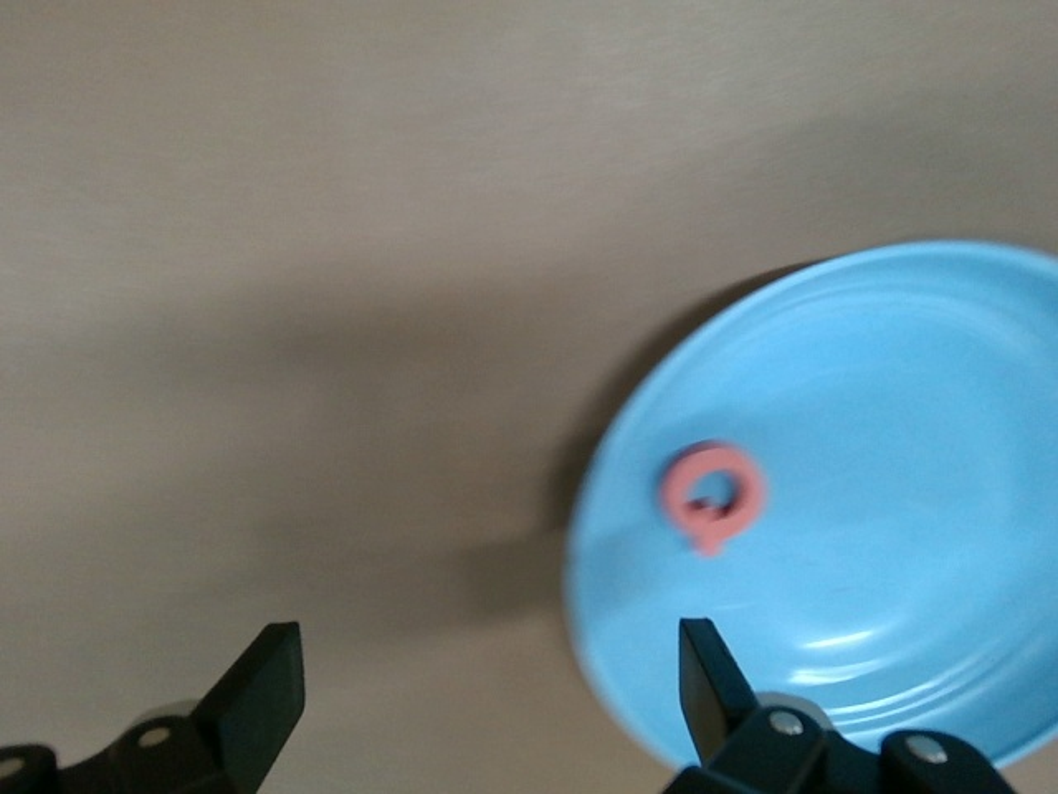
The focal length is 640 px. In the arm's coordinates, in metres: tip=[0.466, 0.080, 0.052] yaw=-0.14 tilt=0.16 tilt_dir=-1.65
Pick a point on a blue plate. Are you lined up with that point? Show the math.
Blue plate: pixel (883, 381)
Spot straight below the gripper: (498, 529)
Error right in the picture ≈ 0.123 m
Error up in the picture ≈ 0.052 m
Picture right, in the arm's axes = (cos(yaw), sin(yaw)) = (cos(-0.14), sin(-0.14)) = (0.990, -0.140)
Picture up, in the arm's axes = (-sin(yaw), cos(yaw)) = (0.140, 0.990)
Move = error right · picture right + error up · picture up = 0.123 · (0.990, -0.140) + 0.052 · (0.140, 0.990) = (0.129, 0.034) m
Target = tip + move = (0.466, 0.080) + (0.129, 0.034) = (0.595, 0.114) m
Distance to move = √(0.129² + 0.034²) = 0.133 m
Lined up (within 0.02 m)? 0.133 ≥ 0.02, so no
